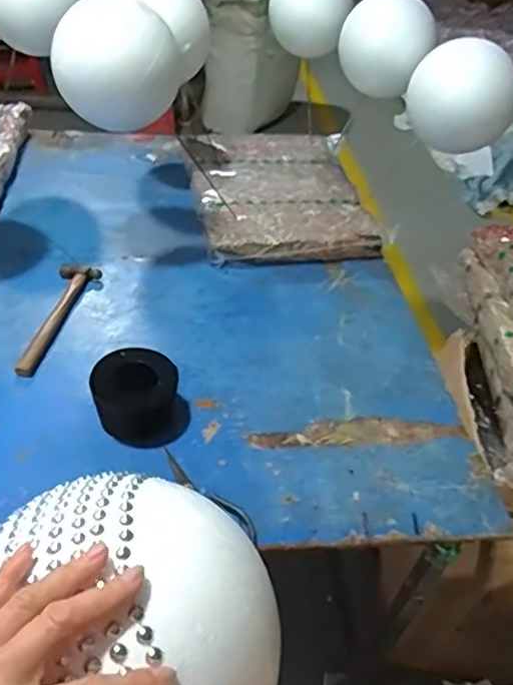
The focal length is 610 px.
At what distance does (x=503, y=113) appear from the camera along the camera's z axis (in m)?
1.140

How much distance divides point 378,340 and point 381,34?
644mm

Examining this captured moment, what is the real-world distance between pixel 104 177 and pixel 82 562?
4.254 feet

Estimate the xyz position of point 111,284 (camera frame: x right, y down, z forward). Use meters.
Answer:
(-0.267, -0.106, 1.120)

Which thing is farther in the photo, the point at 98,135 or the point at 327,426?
the point at 98,135

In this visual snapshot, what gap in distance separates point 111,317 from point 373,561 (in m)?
0.885

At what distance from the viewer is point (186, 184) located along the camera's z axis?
1467mm

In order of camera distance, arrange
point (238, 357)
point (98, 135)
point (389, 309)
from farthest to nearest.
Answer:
1. point (98, 135)
2. point (389, 309)
3. point (238, 357)

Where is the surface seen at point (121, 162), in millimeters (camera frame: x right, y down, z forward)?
(-344, -459, 1551)

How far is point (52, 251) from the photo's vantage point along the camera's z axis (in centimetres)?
117.9

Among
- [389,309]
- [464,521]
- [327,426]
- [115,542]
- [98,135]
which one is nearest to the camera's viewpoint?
[115,542]

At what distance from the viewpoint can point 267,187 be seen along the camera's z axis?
4.501 ft

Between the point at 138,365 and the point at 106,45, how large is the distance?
0.502 m

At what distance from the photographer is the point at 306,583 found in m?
1.503

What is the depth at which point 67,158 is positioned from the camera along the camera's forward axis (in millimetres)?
1532

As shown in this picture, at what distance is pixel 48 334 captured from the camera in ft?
3.252

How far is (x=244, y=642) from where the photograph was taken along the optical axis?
0.323 m

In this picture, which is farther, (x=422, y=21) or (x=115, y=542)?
(x=422, y=21)

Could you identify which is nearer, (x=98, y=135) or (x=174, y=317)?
(x=174, y=317)

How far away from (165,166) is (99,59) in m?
0.603

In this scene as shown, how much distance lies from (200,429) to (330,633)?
2.745 feet

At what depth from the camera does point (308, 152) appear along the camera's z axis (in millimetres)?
1546

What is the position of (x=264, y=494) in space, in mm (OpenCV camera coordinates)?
(10, 198, 796)
